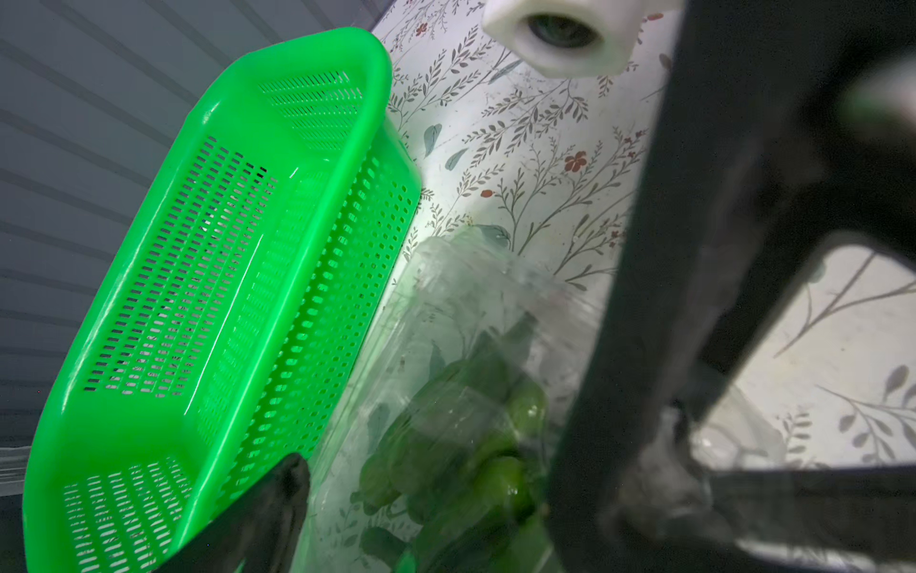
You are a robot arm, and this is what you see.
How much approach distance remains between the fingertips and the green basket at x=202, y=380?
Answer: 19.9 centimetres
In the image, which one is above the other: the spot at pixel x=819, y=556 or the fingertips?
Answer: the fingertips
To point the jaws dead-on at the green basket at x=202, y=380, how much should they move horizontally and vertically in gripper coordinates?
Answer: 27.1 centimetres left, 15.0 centimetres down
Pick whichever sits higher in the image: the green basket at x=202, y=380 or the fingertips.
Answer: the green basket at x=202, y=380
